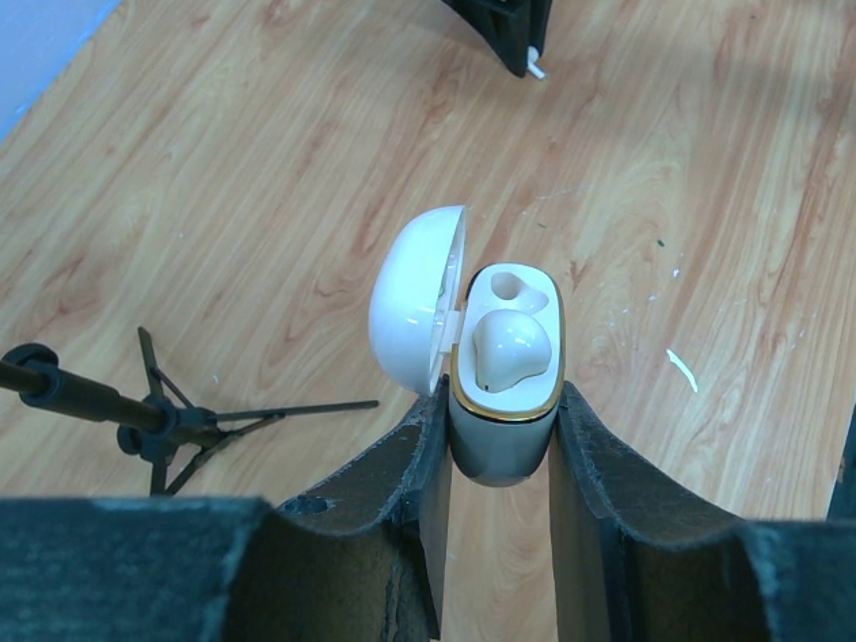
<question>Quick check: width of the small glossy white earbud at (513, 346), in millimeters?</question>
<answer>14 mm</answer>
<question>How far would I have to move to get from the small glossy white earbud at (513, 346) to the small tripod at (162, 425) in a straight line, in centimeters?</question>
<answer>29.6 cm</answer>
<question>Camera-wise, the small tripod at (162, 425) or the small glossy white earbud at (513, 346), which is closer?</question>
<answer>the small glossy white earbud</answer>
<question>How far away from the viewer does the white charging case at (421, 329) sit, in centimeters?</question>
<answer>10.1 cm</answer>
